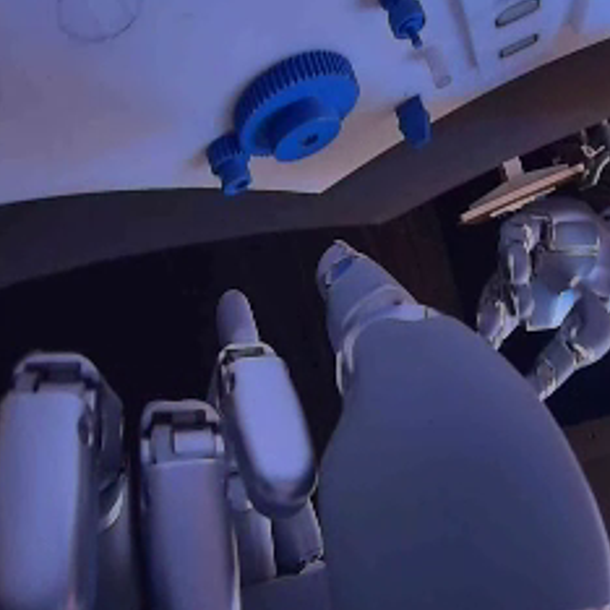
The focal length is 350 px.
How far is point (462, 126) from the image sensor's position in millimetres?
302

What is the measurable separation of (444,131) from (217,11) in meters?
0.27

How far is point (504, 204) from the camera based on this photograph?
4.539ft

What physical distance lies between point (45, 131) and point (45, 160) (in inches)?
0.64

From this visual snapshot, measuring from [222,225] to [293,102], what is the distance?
0.20m

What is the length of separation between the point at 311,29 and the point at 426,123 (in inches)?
4.57

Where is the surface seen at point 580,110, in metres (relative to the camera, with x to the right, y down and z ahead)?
(0.347, -0.216, 0.349)

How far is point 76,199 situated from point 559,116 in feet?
1.64

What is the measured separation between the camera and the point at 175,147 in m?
0.16

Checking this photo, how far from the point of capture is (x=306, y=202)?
14.73 inches

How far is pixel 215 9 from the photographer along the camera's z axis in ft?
0.32

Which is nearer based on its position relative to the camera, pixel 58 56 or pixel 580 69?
pixel 58 56

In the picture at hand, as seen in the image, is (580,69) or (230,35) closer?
(230,35)

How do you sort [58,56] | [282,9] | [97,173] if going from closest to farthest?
[58,56], [282,9], [97,173]

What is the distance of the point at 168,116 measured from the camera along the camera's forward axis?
13.5cm

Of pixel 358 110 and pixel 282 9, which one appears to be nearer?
pixel 282 9

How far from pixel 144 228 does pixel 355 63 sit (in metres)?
0.17

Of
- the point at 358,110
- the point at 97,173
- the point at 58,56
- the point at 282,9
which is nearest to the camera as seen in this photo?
the point at 58,56

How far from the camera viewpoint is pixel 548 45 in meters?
0.17

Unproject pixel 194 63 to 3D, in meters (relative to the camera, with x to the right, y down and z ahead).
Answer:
(-0.040, -0.070, 0.115)

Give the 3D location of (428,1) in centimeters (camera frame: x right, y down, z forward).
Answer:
(4.9, -10.3, 12.3)

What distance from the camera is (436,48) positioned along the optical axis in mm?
160

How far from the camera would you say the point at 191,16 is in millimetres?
95
